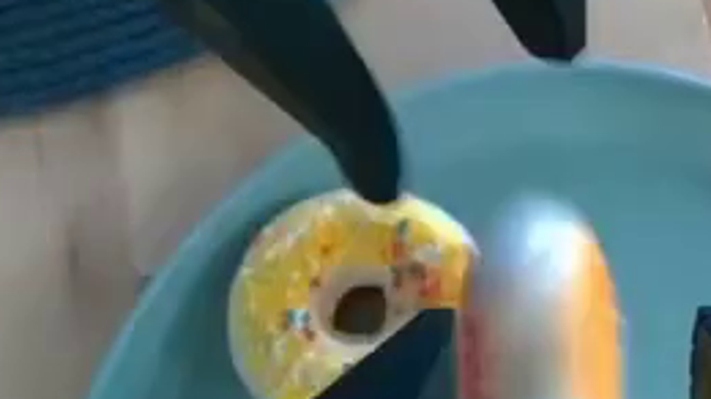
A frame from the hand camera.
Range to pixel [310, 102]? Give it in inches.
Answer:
4.4
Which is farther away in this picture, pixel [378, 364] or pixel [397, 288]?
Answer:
pixel [397, 288]
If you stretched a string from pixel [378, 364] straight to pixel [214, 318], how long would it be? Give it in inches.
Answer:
3.8
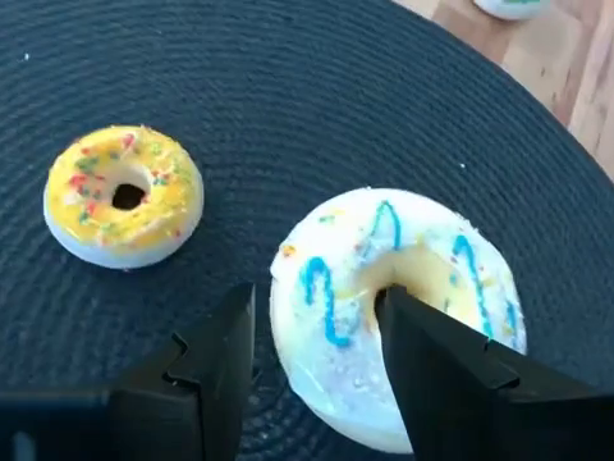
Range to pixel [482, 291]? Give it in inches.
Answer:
4.7
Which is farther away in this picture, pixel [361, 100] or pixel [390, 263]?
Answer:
pixel [361, 100]
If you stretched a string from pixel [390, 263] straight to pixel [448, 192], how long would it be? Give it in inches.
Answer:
3.2
